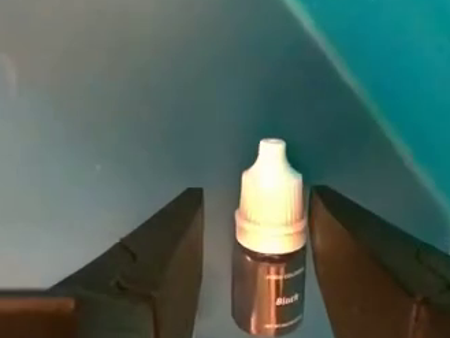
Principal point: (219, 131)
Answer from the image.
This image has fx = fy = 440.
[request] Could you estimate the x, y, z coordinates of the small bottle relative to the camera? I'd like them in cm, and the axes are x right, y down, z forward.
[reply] (1.1, 2.9, 10.2)
